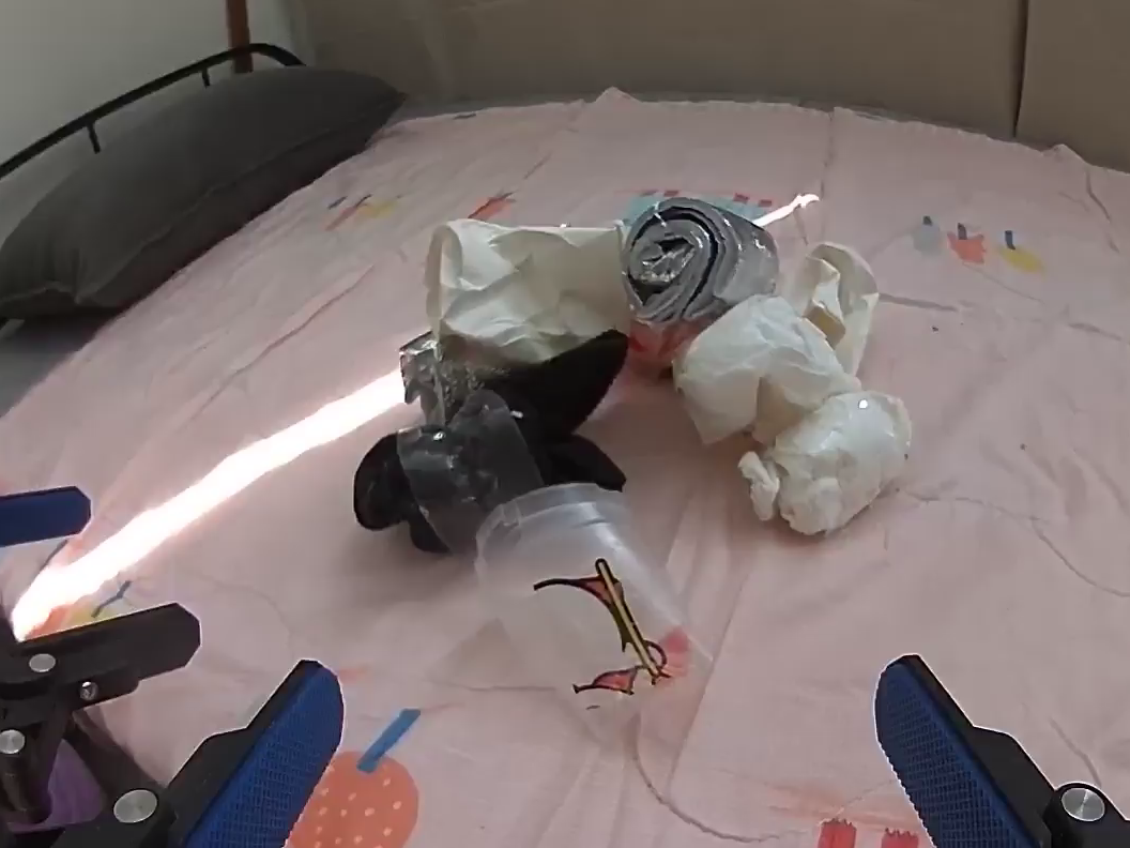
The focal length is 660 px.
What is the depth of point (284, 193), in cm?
69.5
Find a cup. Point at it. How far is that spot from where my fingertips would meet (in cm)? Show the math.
Where the fingertips would meet: at (603, 665), depth ≈ 12.9 cm
Cup: at (588, 600), depth ≈ 19.3 cm
Ahead = object depth - fingertip depth = 19.3 - 12.9 = 6.4 cm
Right of the fingertips ≈ -0.4 cm
Down from the fingertips ≈ -0.2 cm
Total distance = √(ahead² + right² + down²) = √(6.4² + (-0.4)² + (-0.2)²) = 6.4 cm
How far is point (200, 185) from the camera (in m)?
0.578
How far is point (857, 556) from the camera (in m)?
0.244
